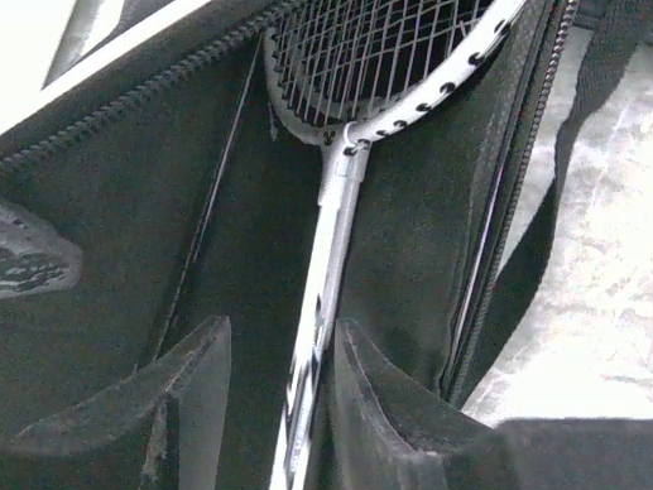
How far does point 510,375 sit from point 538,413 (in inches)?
0.80

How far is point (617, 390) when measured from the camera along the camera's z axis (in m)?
0.24

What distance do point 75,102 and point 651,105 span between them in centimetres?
24.8

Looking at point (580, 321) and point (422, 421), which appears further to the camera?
point (580, 321)

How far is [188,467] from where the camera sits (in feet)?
0.30

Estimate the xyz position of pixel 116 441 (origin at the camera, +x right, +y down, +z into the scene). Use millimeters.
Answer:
(-25, 23, 63)

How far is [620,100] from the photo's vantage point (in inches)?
9.96

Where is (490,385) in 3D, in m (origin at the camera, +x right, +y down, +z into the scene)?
(0.078, 0.067, 0.261)

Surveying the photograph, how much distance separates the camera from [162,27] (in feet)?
0.28

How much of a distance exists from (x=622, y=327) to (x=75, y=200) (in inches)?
9.03

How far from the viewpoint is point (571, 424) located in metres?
0.03

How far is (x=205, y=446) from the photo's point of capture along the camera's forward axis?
0.11 m

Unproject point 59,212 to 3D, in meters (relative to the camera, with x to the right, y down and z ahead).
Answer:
(-0.058, -0.007, 0.116)

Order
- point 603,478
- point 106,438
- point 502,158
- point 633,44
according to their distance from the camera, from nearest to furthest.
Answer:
point 603,478
point 106,438
point 502,158
point 633,44

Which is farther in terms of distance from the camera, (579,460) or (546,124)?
(546,124)

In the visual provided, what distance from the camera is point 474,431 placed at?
0.07 metres

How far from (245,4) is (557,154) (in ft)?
0.67

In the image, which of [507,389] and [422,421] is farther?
[507,389]

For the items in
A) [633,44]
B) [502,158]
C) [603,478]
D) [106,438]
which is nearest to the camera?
[603,478]

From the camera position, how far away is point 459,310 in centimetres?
16.2

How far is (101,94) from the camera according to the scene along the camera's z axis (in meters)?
0.09

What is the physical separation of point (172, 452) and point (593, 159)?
9.31 inches
